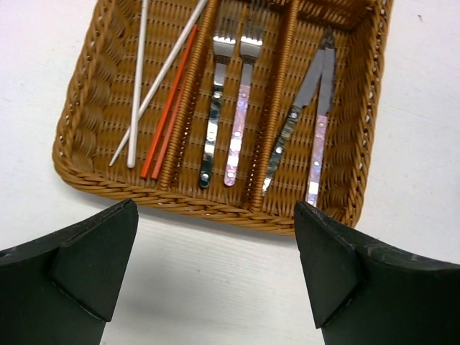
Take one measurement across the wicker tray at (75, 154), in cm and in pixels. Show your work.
Real size ≈ 29.8 cm
Edge pixels: (71, 78), (375, 123)
Apparent size = √((375 − 71)² + (123 − 78)²) = 307 px
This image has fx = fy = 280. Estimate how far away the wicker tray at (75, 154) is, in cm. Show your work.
Depth = focal length × real size ÷ apparent size = 280 × 29.8 ÷ 307 = 27.2 cm
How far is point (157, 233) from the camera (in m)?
0.31
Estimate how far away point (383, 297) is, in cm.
6.4
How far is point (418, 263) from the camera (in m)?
0.07
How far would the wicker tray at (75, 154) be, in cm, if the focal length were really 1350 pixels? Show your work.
Depth = focal length × real size ÷ apparent size = 1350 × 29.8 ÷ 307 = 131.0 cm
